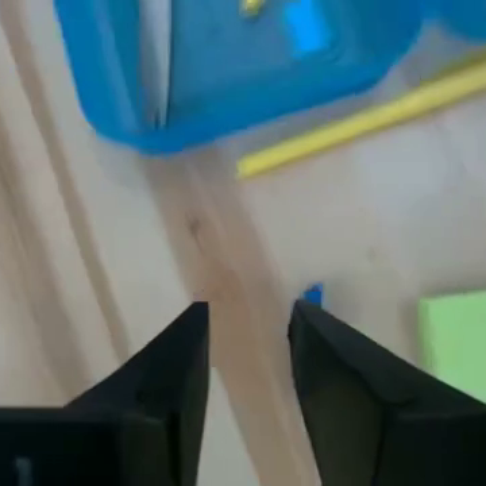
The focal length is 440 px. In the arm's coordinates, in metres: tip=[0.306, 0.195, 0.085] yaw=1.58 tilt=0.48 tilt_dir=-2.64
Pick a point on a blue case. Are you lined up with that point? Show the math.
Blue case: pixel (262, 66)
Where the gripper would land: (277, 301)
Offset right in the picture ≈ -0.006 m
Offset up in the picture ≈ 0.106 m
Picture right, in the arm's axes = (cos(yaw), sin(yaw)) = (cos(1.58), sin(1.58)) = (-0.009, 1.000)
Picture up, in the arm's axes = (-sin(yaw), cos(yaw)) = (-1.000, -0.009)
Move = offset right * picture right + offset up * picture up = -0.006 * (-0.009, 1.000) + 0.106 * (-1.000, -0.009) = (-0.106, -0.007) m
Goal = tip + move = (0.306, 0.195) + (-0.106, -0.007) = (0.200, 0.188) m
Length of the move = sqrt((-0.106)^2 + (-0.007)^2) = 0.106 m
Lined up (within 0.02 m)? 0.106 >= 0.02, so no
